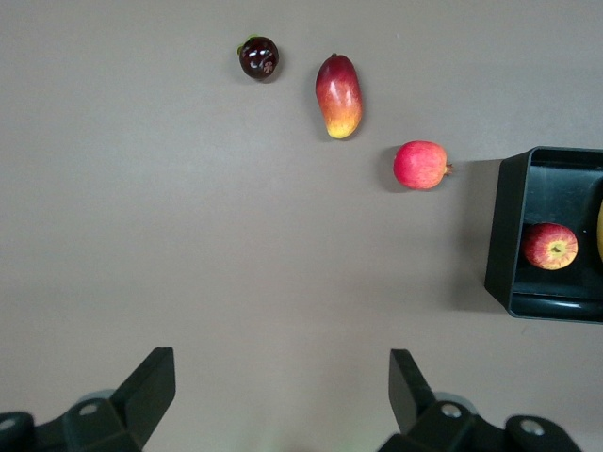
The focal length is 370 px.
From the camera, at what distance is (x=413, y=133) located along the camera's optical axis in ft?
1.943

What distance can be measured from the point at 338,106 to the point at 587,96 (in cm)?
39.5

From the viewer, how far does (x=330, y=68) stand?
0.538 m

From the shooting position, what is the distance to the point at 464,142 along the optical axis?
1.935 feet

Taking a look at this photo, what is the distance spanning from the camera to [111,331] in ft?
2.208

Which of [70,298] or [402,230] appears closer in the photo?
[402,230]

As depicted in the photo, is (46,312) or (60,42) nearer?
(60,42)

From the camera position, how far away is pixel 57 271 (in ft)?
2.174

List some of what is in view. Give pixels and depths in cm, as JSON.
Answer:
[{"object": "box", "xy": [504, 236], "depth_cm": 54.9}, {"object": "apple", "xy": [551, 247], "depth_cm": 53.9}]

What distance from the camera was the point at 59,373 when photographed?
69.1 centimetres

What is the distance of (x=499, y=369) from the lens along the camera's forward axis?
639 mm

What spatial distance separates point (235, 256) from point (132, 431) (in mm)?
532

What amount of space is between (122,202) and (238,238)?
21.4 cm

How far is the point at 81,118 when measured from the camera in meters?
0.622

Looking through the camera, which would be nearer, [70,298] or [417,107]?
[417,107]

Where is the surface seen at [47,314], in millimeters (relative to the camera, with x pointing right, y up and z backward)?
(-480, -159, -676)

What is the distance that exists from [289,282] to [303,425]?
27.4cm

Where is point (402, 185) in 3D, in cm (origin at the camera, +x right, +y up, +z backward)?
(16.2, 7.5, -60.3)
